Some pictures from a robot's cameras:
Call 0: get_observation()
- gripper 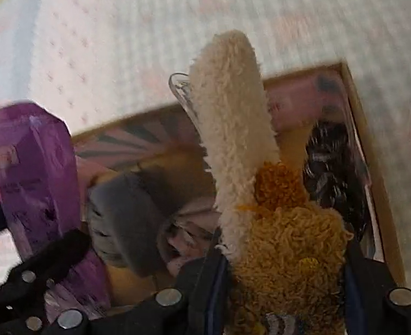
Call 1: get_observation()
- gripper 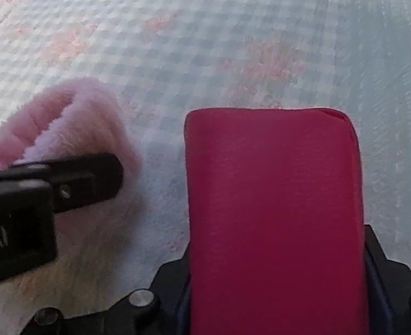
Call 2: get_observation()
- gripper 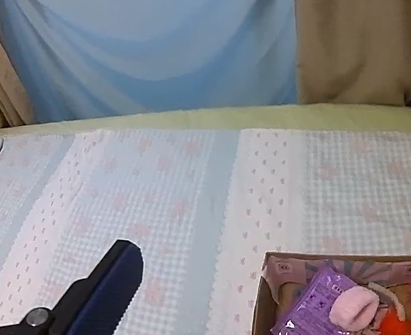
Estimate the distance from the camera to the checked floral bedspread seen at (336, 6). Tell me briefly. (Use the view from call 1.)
About 23.9 cm.
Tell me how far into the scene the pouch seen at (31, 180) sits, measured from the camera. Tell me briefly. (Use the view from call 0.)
Around 16.1 cm.
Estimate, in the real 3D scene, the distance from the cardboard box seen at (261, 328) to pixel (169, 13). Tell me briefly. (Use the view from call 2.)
Roughly 99.8 cm.
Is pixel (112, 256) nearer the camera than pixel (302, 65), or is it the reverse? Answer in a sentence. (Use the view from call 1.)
That's pixel (112, 256).
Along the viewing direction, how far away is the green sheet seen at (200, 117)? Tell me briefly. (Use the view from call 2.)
Estimated at 101.6 cm.
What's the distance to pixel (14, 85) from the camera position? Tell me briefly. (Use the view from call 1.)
About 25.7 cm from the camera.
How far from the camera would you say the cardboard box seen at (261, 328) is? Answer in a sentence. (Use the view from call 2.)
It's roughly 46.4 cm from the lens.
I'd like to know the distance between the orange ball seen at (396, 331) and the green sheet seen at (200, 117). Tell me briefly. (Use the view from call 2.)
About 79.1 cm, straight-line.
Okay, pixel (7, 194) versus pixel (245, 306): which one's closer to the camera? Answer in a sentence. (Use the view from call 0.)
The closer one is pixel (245, 306).
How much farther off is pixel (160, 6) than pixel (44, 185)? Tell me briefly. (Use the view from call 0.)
About 23.4 cm further away.
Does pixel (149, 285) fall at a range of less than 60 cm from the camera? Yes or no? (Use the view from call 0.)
yes
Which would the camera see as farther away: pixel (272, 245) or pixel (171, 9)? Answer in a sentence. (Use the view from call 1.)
It would be pixel (171, 9).
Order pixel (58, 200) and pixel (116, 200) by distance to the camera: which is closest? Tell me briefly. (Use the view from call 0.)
Closer: pixel (58, 200)
